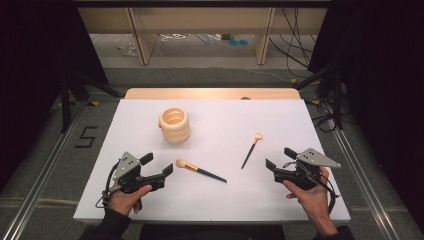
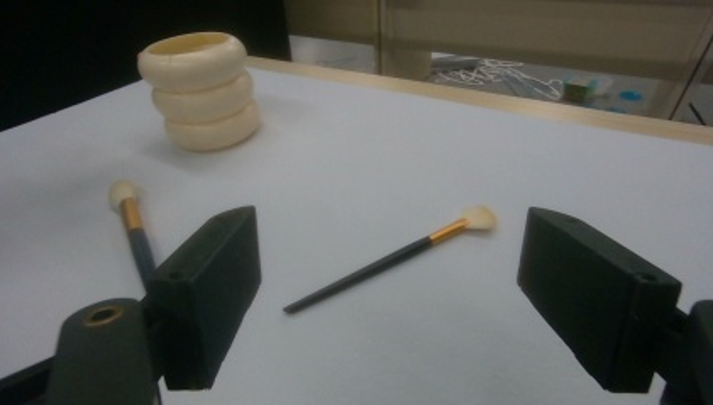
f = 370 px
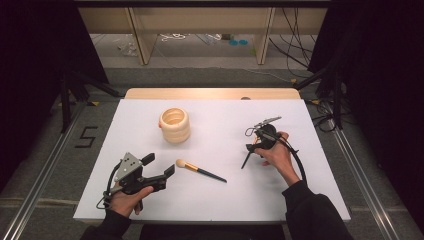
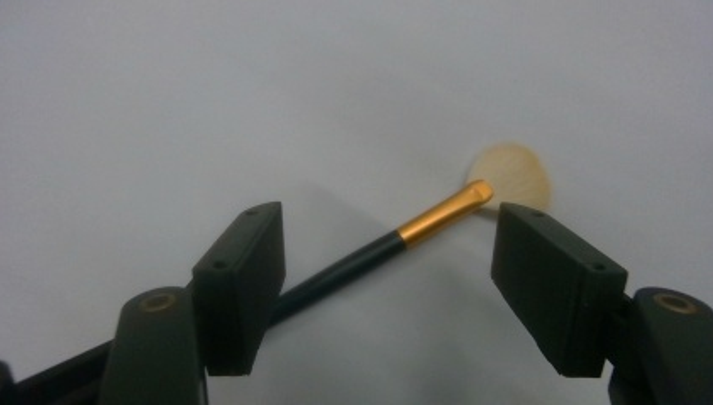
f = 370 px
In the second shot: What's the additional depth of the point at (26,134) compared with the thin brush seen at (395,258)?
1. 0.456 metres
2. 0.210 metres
2
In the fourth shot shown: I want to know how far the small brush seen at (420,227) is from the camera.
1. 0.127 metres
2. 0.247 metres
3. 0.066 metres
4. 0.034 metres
1
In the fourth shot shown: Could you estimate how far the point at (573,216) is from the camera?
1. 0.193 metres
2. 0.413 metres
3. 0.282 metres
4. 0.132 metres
4
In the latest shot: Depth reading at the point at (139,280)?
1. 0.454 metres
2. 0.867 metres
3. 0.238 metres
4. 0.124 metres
4
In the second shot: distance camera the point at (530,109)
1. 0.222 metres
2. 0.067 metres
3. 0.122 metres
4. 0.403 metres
4
